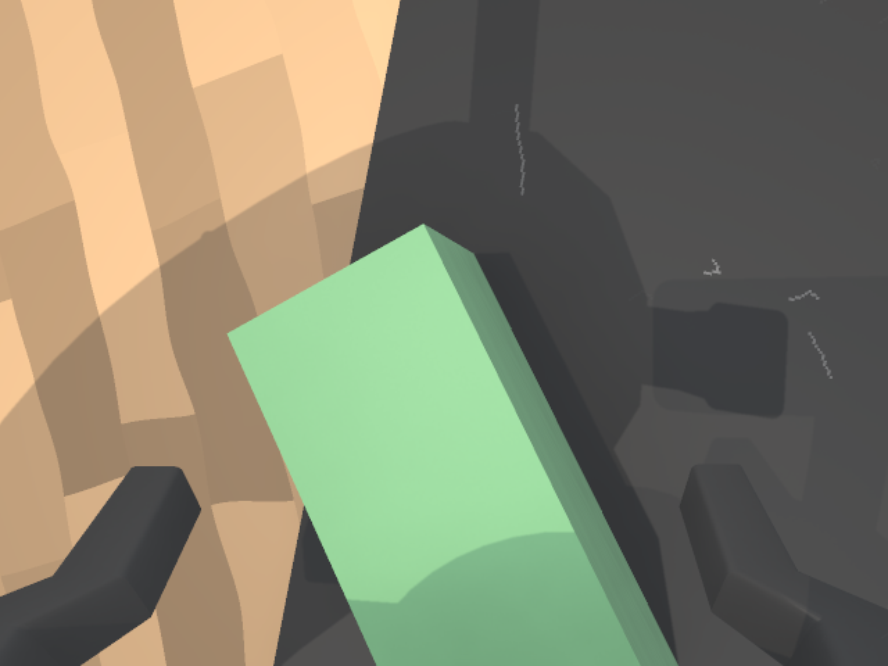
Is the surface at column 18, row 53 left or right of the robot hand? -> left
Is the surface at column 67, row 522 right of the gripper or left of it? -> left
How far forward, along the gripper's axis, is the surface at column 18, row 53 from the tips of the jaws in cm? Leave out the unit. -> 12.9
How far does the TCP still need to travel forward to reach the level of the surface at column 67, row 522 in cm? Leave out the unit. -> 3.8
